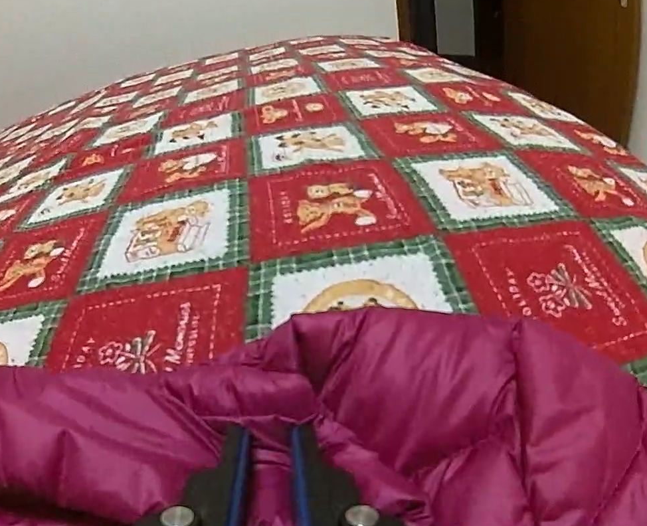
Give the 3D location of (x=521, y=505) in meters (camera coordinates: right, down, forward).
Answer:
(0.052, 0.056, 0.080)

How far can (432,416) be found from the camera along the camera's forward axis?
104 mm

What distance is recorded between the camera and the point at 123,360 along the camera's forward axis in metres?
0.151

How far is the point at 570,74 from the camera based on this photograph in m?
1.687

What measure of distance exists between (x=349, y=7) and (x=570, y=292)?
1.950m

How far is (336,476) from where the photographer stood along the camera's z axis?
8.5cm

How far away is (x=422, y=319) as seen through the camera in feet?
0.408

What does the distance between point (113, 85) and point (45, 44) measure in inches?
40.98

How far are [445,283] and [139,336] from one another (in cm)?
13.4

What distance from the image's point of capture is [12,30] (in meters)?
1.212

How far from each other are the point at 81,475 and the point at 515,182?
0.268 m

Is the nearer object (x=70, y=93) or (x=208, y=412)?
(x=208, y=412)

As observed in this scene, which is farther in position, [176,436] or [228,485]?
[176,436]

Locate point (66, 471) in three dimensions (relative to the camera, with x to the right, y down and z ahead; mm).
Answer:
(-70, 55, 84)

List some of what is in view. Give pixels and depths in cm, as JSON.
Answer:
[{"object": "bedspread", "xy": [313, 204], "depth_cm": 23.0}, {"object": "magenta puffer jacket", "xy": [446, 449], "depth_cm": 9.9}]

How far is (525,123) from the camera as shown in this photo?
1.093ft

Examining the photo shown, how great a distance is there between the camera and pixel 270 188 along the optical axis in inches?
9.90

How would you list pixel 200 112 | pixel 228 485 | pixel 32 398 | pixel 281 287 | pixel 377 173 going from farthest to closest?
pixel 200 112 → pixel 377 173 → pixel 281 287 → pixel 32 398 → pixel 228 485
